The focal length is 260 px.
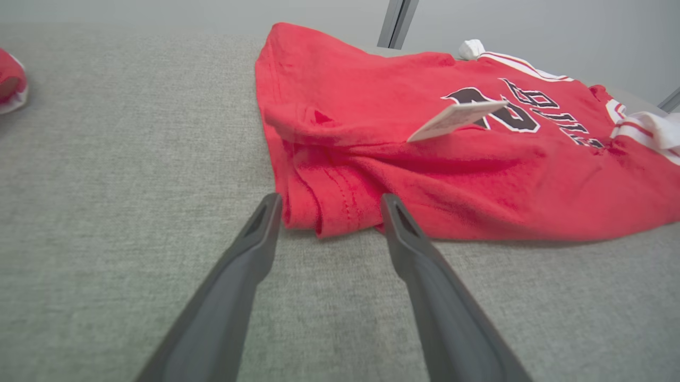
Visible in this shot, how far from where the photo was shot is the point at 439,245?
0.13m

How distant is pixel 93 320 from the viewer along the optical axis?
87 millimetres

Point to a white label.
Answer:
[457,120]

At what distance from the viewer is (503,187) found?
0.435 ft

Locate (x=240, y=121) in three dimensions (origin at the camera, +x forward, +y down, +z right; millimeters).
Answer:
(164, -40, -63)

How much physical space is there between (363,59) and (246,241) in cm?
20.0

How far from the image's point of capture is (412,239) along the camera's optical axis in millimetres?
81

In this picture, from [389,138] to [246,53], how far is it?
0.602ft

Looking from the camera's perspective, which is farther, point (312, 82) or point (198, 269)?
point (312, 82)

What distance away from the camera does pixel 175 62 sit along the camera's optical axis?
0.664 ft

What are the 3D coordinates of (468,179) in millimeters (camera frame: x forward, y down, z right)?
(134, -2, 67)

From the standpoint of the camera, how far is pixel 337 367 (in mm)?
92

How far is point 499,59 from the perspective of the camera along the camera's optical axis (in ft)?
1.00

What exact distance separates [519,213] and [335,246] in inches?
3.71

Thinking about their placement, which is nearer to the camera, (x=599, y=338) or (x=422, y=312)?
(x=422, y=312)

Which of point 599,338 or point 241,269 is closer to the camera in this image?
point 241,269

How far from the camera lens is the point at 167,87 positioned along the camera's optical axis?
176 millimetres
